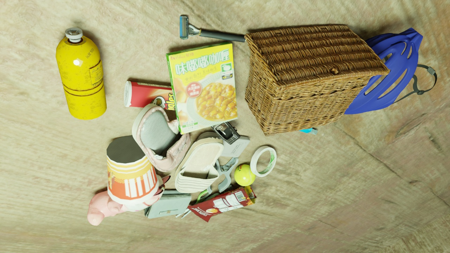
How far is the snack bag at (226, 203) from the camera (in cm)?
105.2
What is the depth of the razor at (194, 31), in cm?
62.1
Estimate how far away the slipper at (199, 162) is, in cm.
88.1
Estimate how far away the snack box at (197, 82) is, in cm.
66.1
